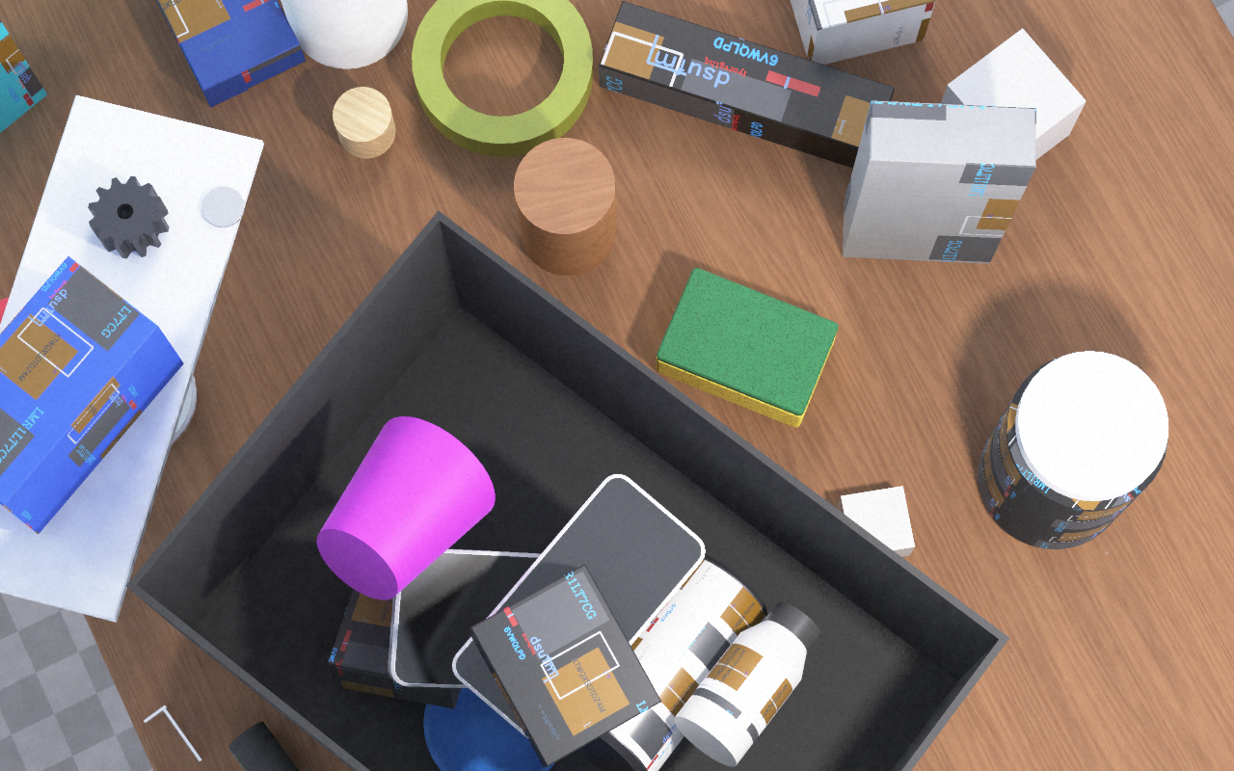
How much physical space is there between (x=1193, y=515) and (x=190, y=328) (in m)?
0.60

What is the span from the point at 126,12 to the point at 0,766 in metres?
0.93

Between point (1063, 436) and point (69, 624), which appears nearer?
point (1063, 436)

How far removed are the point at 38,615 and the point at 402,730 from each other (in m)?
0.93

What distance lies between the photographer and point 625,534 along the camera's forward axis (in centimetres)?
135.4

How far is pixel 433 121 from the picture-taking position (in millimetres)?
1531

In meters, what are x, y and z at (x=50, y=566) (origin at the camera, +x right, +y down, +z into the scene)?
(-0.310, 0.099, 1.359)

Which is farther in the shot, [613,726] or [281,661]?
[281,661]

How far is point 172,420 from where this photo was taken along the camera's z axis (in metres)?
1.38

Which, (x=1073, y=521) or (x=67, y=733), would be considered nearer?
(x=1073, y=521)

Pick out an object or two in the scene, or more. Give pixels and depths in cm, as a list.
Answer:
- box [937, 180]: 137.0 cm
- hex key [176, 728]: 144.4 cm

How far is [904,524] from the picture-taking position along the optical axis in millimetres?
1446

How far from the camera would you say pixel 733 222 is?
152.2cm

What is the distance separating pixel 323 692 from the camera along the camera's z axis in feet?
4.75

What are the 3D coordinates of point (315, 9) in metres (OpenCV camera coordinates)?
(-0.177, -0.221, 1.458)

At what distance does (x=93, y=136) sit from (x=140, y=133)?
2.6 cm

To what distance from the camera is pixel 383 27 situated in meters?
1.51

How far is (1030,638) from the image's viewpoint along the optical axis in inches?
57.39
